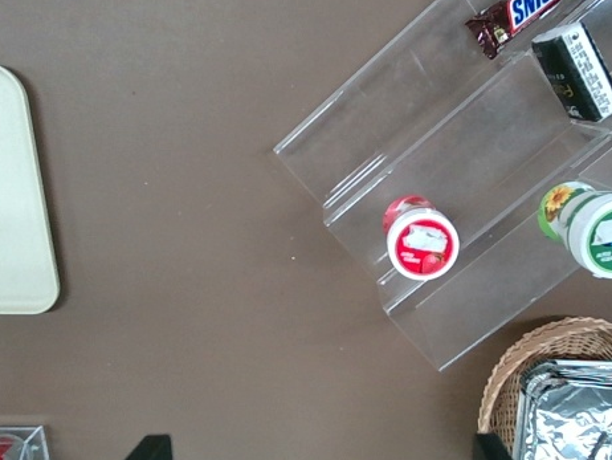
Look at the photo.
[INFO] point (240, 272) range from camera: 58.2 cm
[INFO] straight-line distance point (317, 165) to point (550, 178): 23.6 cm
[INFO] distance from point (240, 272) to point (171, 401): 19.0 cm
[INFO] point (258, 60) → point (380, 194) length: 18.3 cm
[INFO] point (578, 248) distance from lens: 31.8 cm
